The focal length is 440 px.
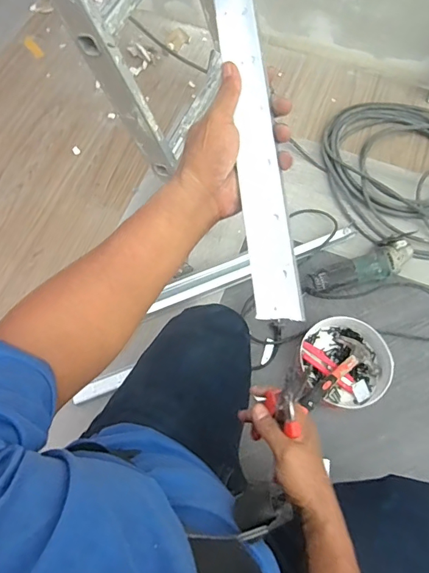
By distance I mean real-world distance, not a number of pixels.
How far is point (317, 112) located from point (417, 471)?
2.903 ft

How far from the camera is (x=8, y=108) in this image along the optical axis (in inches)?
45.54

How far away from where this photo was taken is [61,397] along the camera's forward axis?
1.361 feet

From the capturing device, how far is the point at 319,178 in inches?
42.71

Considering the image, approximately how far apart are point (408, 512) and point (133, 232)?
21.92 inches

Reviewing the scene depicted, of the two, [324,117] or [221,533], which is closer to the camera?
[221,533]

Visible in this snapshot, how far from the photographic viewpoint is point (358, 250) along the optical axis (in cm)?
101.5

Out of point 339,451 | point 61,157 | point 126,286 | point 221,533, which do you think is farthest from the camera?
point 61,157

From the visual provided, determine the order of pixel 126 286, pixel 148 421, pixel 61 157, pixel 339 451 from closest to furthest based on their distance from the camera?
pixel 126 286, pixel 148 421, pixel 339 451, pixel 61 157

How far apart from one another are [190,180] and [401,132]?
971 millimetres

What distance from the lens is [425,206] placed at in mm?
1025

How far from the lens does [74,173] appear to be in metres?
1.10

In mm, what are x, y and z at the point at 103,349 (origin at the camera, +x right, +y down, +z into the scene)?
(-103, 58, 409)

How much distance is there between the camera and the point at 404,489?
2.134 ft

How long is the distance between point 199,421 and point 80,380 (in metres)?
0.28

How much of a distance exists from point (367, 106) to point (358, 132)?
90 mm

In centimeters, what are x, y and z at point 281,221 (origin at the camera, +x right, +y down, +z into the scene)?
(5.9, -5.8, 38.2)

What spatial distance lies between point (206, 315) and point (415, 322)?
482mm

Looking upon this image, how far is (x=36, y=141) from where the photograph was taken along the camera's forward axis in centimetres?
112.8

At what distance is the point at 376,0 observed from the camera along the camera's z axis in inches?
40.56

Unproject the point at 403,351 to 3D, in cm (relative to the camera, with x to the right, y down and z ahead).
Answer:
(39.5, 13.4, 93.1)

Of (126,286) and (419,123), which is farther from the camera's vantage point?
(419,123)
